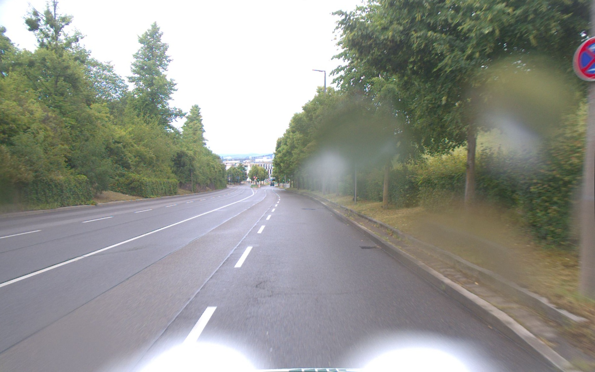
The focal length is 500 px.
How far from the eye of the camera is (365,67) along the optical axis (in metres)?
11.4

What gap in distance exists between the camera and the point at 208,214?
22970mm

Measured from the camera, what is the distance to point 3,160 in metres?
20.3

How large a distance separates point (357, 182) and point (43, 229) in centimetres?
2120

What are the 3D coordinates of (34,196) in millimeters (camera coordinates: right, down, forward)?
(-11691, 543, 21805)

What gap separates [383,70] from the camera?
11.2 meters

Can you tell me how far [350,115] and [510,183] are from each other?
9.29 m

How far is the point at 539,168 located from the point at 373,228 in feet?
23.6

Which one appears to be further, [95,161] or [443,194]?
[95,161]

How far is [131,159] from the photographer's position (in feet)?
128

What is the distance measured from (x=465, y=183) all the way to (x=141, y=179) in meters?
30.3

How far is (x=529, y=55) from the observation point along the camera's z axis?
8.62m

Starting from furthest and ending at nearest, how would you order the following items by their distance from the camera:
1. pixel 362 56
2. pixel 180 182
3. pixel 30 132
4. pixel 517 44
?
pixel 180 182 → pixel 30 132 → pixel 362 56 → pixel 517 44

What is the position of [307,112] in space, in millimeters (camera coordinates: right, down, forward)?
(532, -6474, 48244)

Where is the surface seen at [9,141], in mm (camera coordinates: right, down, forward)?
(-12683, -1726, 21661)

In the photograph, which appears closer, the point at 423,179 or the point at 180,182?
the point at 423,179

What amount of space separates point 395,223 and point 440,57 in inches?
254

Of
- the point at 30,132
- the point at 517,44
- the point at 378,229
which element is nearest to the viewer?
the point at 517,44

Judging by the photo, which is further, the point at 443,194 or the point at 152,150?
the point at 152,150

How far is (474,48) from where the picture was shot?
341 inches

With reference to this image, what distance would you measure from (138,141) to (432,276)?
3999cm

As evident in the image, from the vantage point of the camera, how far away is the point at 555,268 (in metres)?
6.80

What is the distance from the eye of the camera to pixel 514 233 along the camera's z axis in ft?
31.1
